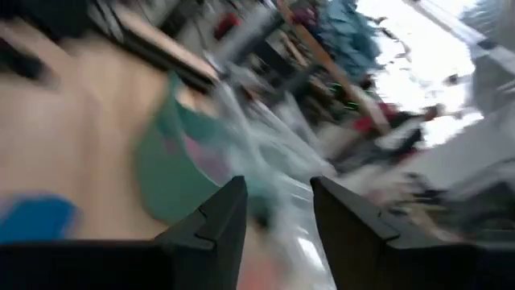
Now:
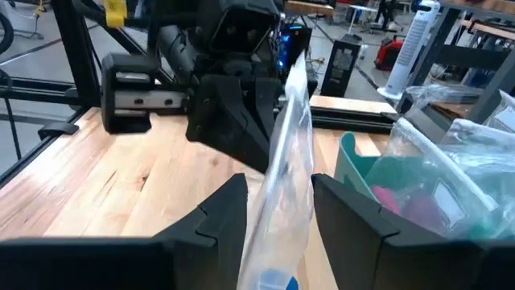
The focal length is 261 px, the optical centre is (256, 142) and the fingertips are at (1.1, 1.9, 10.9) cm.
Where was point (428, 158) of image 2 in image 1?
[235, 124]
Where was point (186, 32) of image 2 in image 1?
out of view
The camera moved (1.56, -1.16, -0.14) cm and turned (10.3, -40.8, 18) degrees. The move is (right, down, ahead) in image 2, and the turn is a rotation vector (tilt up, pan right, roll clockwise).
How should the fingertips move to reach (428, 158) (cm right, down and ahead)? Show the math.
In image 1: (235, 124)
Lens distortion: small, but the parallax is too slight for a reliable depth
Depth: about 27.9 cm
Right of the camera: about 18.7 cm
Down from the camera: about 1.7 cm
From the fingertips = (right, down, depth) - fingertips = (18.7, 1.7, 27.9) - (1.1, 1.9, 10.9) = (17.6, -0.2, 17.0) cm
Between the fingers? no
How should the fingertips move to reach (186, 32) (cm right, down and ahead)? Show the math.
In image 1: out of view, so can't triangulate
Depth: about 22.3 cm
Right of the camera = (x - centre x) * depth / focal length = (186 - 256) * 22.3 / 261 = -6.0 cm
Down from the camera = (y - centre y) * depth / focal length = (32 - 142) * 22.3 / 261 = -9.4 cm
From the fingertips = (right, down, depth) - fingertips = (-6.0, -9.4, 22.3) - (1.1, 1.9, 10.9) = (-7.1, -11.3, 11.4) cm
Between the fingers? no
